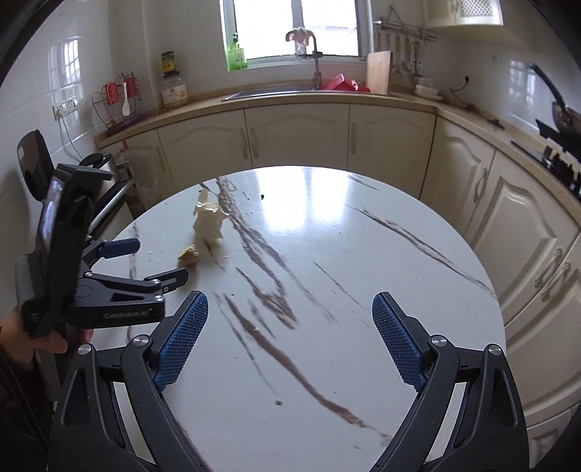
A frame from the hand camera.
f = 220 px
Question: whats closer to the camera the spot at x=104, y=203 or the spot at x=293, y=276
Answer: the spot at x=293, y=276

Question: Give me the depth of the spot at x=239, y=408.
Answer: around 143 mm

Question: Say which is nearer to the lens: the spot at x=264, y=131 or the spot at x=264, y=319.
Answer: the spot at x=264, y=319

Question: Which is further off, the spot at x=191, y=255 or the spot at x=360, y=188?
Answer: the spot at x=360, y=188

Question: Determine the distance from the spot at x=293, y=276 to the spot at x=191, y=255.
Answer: around 128 mm

